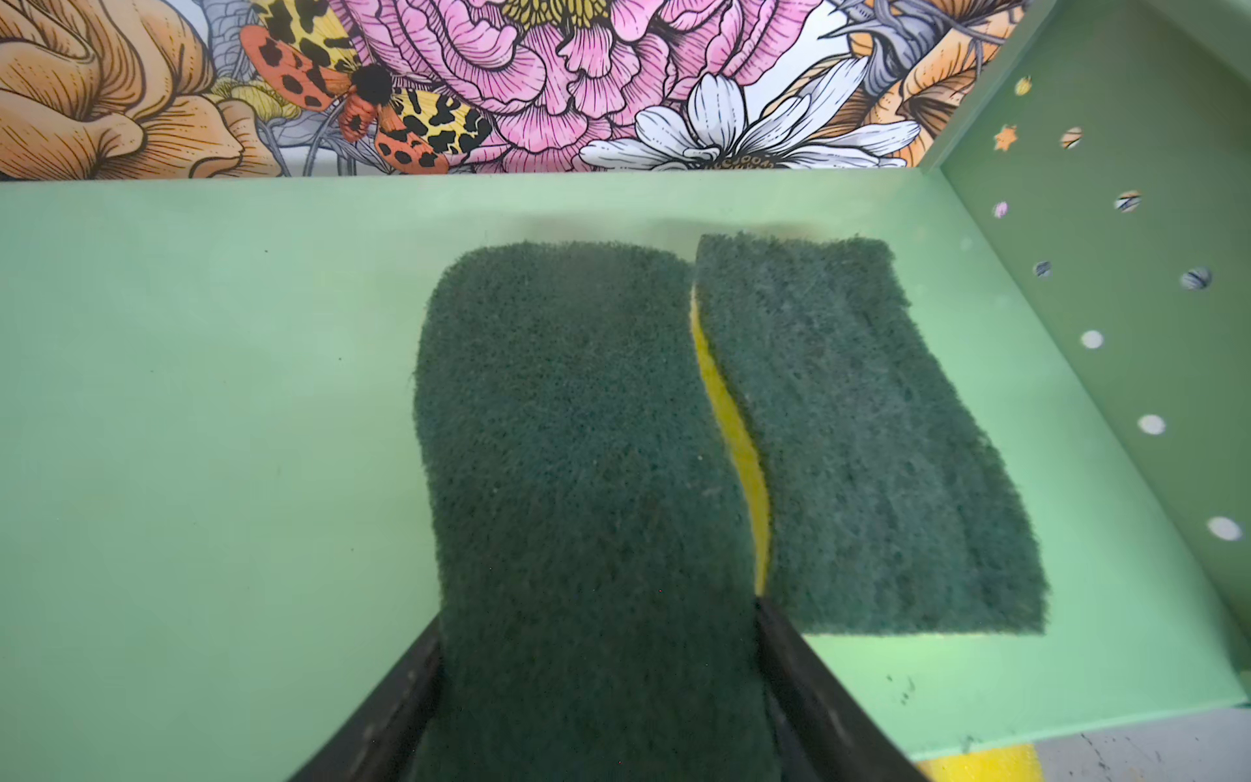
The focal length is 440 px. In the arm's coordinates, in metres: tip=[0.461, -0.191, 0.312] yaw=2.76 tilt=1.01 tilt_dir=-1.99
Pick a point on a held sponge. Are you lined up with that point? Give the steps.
Held sponge: pixel (575, 440)
Going straight down, the gripper lands at: (601, 635)
Gap right in the picture ≈ -0.008 m
Gap up in the picture ≈ 0.030 m
Picture right, in the arm's axes = (cos(yaw), sin(yaw)) = (cos(2.76), sin(2.76)) = (-0.928, 0.372)
Picture up, in the arm's axes = (-sin(yaw), cos(yaw)) = (-0.372, -0.928)
Move = gap right · picture right + gap up · picture up = -0.008 · (-0.928, 0.372) + 0.030 · (-0.372, -0.928) = (-0.004, -0.031) m
Goal = tip + move = (0.461, -0.191) + (-0.004, -0.031) = (0.457, -0.222) m
Distance to move = √((-0.004)² + (-0.031)²) = 0.031 m
Lined up (within 0.02 m)? 0.031 ≥ 0.02, so no
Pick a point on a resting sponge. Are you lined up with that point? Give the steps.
Resting sponge: pixel (861, 440)
Going straight down, the gripper lands at: (601, 635)
Gap right in the picture ≈ 0.066 m
Gap up in the picture ≈ 0.039 m
Picture right, in the arm's axes = (cos(yaw), sin(yaw)) = (cos(2.76), sin(2.76)) = (-0.928, 0.372)
Picture up, in the arm's axes = (-sin(yaw), cos(yaw)) = (-0.372, -0.928)
Move = gap right · picture right + gap up · picture up = 0.066 · (-0.928, 0.372) + 0.039 · (-0.372, -0.928) = (-0.076, -0.012) m
Goal = tip + move = (0.461, -0.191) + (-0.076, -0.012) = (0.385, -0.203) m
Distance to move = √((-0.076)² + (-0.012)²) = 0.077 m
Lined up (within 0.02 m)? 0.077 ≥ 0.02, so no
